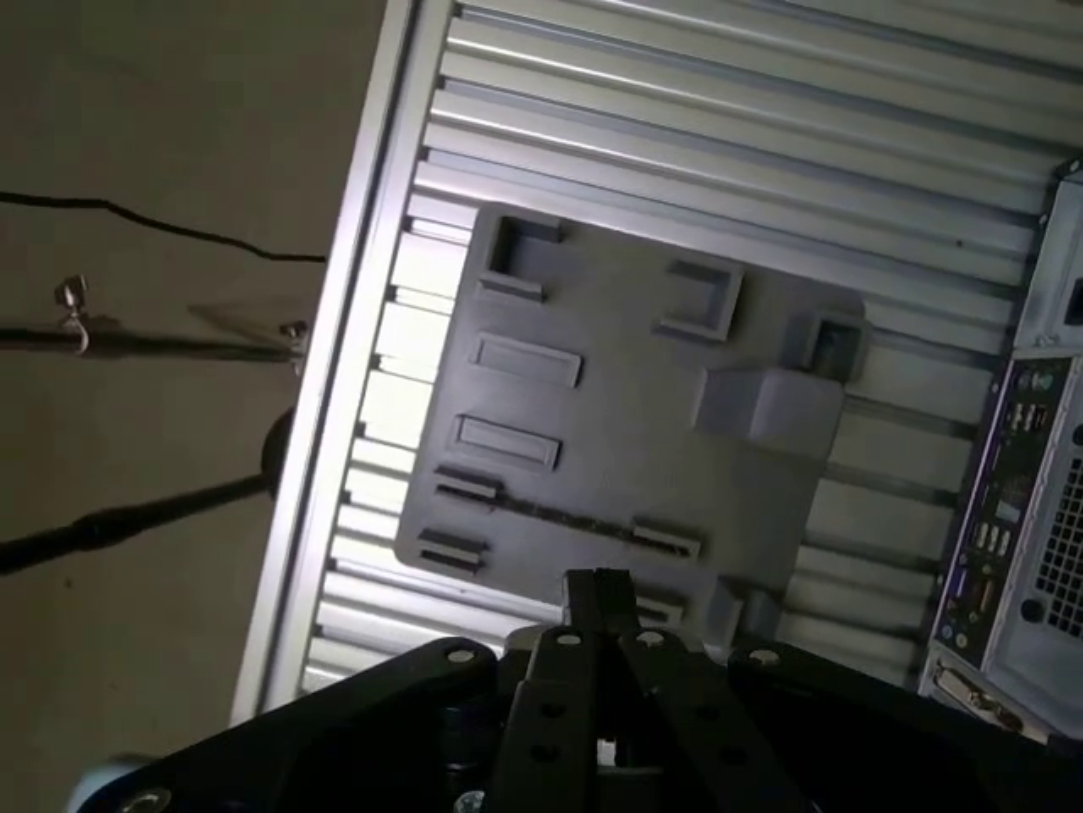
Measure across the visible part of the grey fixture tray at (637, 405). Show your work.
True size ≈ 21.6 cm
Opposite edges: (437, 380), (820, 476)
Size in the image = sqrt((820 - 437)^2 + (476 - 380)^2) = 395 px
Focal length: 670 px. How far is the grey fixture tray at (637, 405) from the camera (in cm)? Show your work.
Distance = focal length * true size / size in the image = 670 * 21.6 / 395 = 36.6 cm
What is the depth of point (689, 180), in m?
0.36
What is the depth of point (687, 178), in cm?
36.3
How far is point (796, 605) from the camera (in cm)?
37.5
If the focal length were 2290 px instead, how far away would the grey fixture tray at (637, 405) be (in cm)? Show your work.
Distance = focal length * true size / size in the image = 2290 * 21.6 / 395 = 125.2 cm
